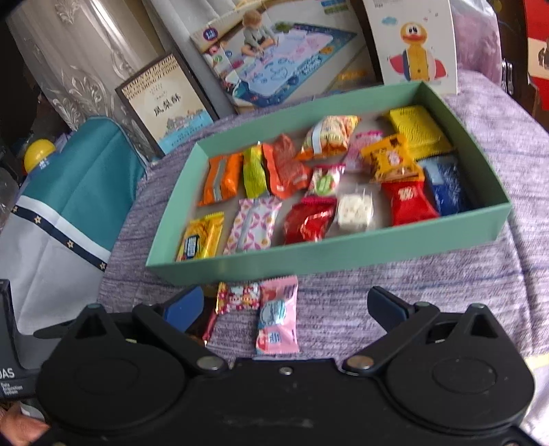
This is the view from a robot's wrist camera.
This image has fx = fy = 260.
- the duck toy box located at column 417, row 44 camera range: 28.1 centimeters.
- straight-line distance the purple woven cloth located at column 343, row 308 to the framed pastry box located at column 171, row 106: 53.5 centimeters.
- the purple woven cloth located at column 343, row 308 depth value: 21.5 centimeters.
